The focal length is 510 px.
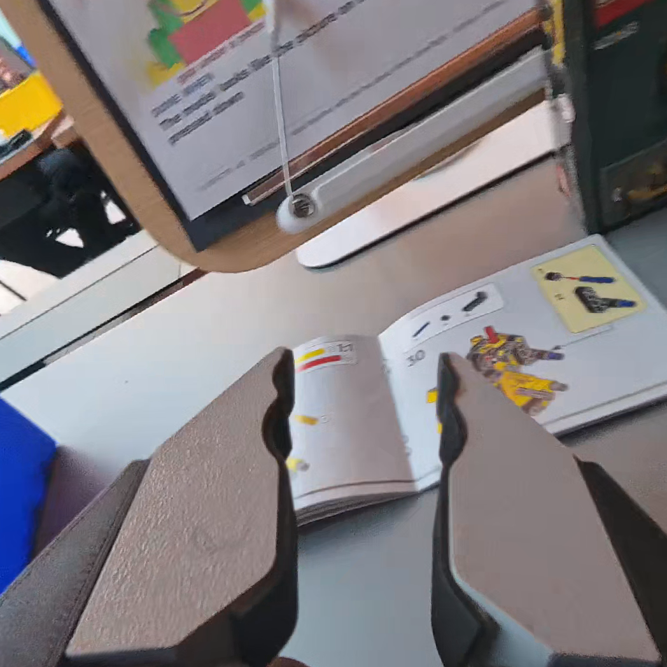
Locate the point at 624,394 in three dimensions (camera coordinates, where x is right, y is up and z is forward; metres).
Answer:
(0.109, -0.024, 0.181)

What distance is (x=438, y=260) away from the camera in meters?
0.299

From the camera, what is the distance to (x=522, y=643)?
5.8 centimetres

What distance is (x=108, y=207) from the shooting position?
8.387ft

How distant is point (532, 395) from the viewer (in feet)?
0.649

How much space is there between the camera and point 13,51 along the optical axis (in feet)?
6.908

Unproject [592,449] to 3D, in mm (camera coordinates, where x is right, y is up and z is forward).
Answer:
(94, -43, 175)

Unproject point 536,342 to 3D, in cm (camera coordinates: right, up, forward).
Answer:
(8.8, -0.6, 21.6)

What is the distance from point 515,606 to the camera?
6.2cm

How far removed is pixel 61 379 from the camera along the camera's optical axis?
431 mm

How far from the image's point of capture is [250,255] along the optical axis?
0.277 metres

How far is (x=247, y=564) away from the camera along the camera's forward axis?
0.071 metres

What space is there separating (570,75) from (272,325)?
0.207m
